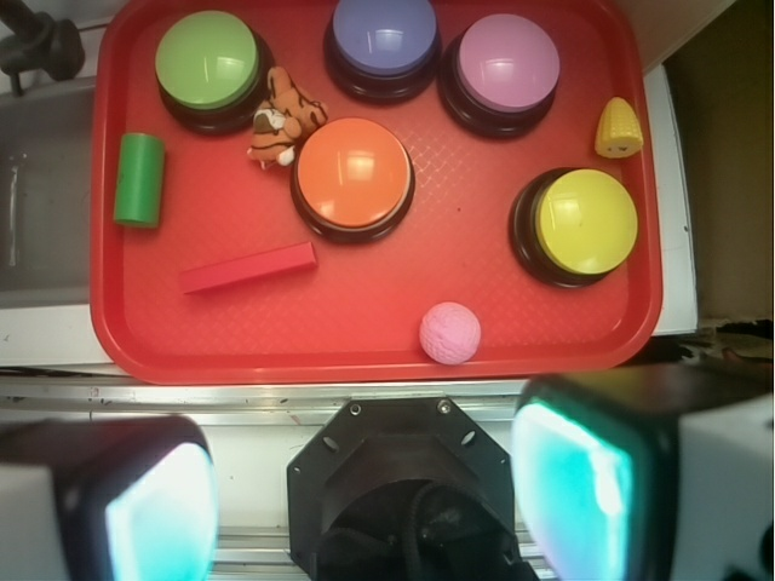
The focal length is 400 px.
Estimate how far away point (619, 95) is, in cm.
29.4
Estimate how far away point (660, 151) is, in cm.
29.5
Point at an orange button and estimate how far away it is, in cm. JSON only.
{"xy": [354, 173], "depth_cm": 25.4}
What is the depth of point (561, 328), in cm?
28.7
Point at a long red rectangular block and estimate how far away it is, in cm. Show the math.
Position in the image: (247, 268)
Edges: (181, 283), (315, 254)
Span in pixels = sqrt((315 - 181)^2 + (283 - 254)^2) = 137 px
True span ≈ 8.9 cm
Depth = focal length * true span / span in pixels = 400 * 8.9 / 137 = 26.0 cm
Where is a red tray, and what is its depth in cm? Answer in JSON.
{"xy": [363, 328], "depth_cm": 28.5}
